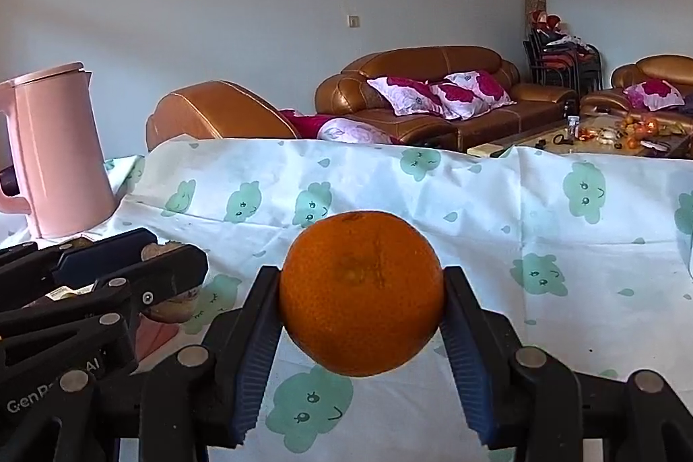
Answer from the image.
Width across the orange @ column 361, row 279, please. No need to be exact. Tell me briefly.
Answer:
4 centimeters wide.
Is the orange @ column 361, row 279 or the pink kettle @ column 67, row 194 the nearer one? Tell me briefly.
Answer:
The orange, I think.
